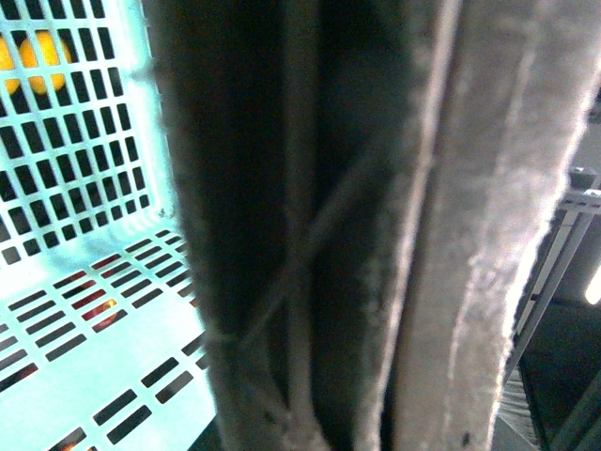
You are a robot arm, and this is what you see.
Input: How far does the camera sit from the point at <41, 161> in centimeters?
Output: 26.5
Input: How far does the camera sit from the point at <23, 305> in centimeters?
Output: 26.5
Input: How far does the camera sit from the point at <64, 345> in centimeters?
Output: 23.8
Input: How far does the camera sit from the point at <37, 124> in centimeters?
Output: 25.5
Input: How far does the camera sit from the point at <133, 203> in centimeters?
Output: 33.0
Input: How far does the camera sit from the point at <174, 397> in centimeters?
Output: 21.3
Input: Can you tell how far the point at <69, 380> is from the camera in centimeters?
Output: 21.9
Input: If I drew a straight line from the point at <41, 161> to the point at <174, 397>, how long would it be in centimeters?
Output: 19.1
